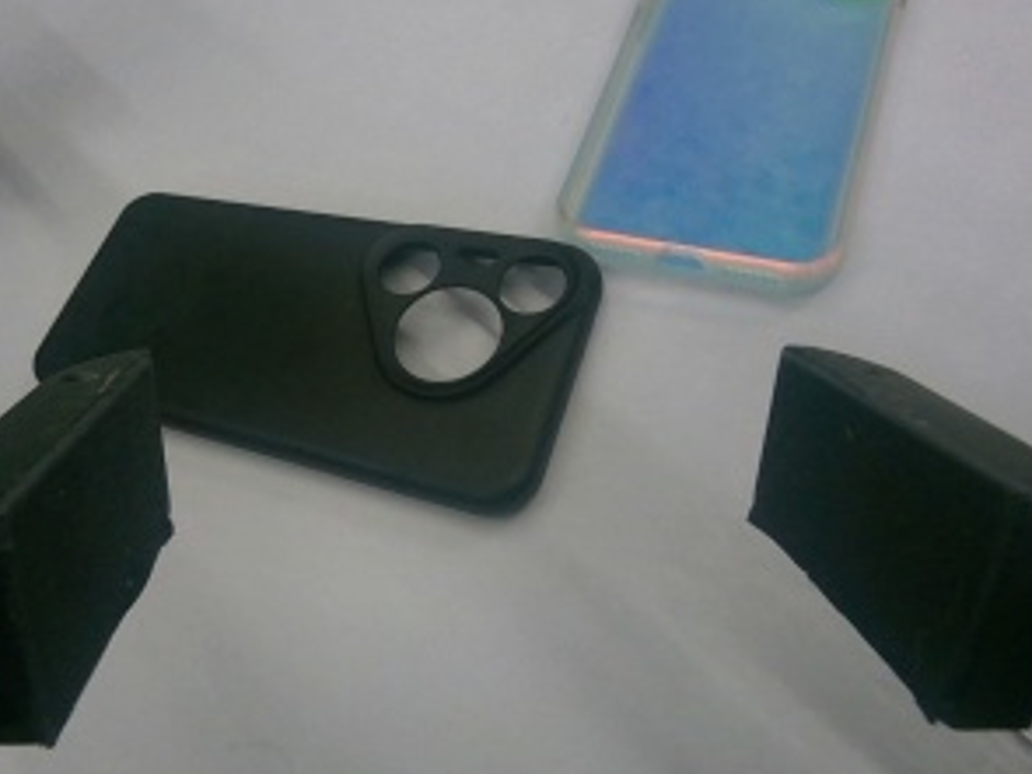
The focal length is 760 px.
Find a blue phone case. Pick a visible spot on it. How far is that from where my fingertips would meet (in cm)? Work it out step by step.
Where the fingertips would meet: at (468, 450), depth ≈ 11.2 cm
Blue phone case: at (732, 120), depth ≈ 22.1 cm
Ahead = object depth - fingertip depth = 22.1 - 11.2 = 10.9 cm
Right of the fingertips ≈ 8.6 cm
Down from the fingertips ≈ -9.0 cm
Distance = √(ahead² + right² + down²) = √(10.9² + 8.6² + (-9.0)²) = 16.5 cm
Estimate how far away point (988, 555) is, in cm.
6.8
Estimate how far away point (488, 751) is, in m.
0.16
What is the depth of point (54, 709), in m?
0.07
